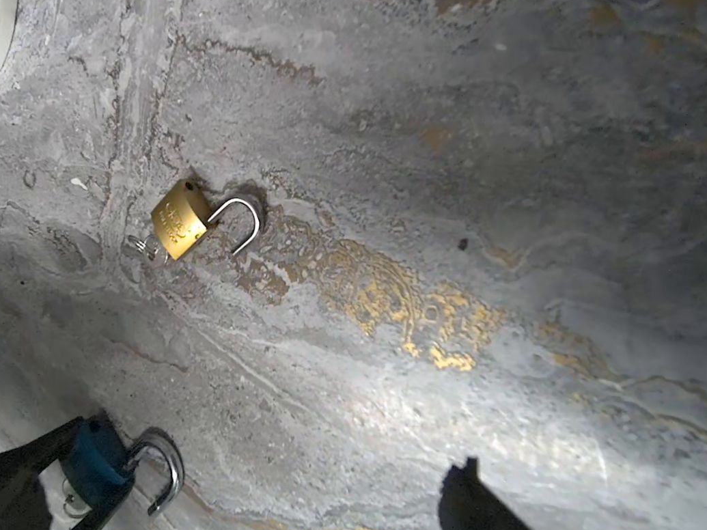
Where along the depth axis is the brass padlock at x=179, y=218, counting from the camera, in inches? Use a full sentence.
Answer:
The scene depth at the brass padlock at x=179, y=218 is 7.2 in.
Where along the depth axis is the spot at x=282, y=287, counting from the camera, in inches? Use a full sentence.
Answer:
The scene depth at the spot at x=282, y=287 is 7.1 in.
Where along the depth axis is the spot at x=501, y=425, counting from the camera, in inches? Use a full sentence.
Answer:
The scene depth at the spot at x=501, y=425 is 6.1 in.
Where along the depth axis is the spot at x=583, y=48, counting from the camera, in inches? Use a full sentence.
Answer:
The scene depth at the spot at x=583, y=48 is 5.2 in.
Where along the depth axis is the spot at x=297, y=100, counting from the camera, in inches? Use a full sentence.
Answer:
The scene depth at the spot at x=297, y=100 is 6.5 in.
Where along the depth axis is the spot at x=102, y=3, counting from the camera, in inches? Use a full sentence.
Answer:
The scene depth at the spot at x=102, y=3 is 7.7 in.
